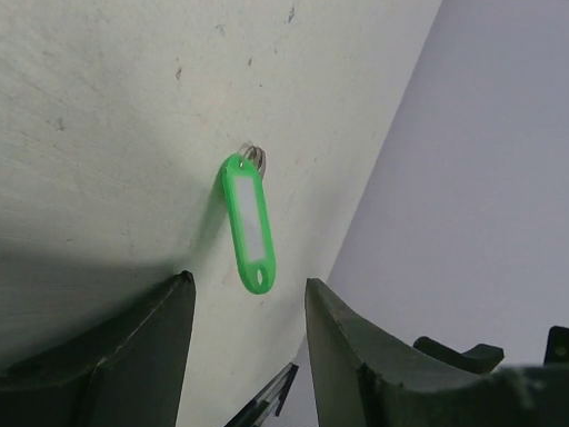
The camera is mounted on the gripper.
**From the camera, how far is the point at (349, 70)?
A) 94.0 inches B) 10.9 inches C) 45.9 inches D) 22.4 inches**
B

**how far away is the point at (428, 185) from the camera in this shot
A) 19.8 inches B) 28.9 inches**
B

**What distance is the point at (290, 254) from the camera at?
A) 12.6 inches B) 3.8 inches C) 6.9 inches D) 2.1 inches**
A

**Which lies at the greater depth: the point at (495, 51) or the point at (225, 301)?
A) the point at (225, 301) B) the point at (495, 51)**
B

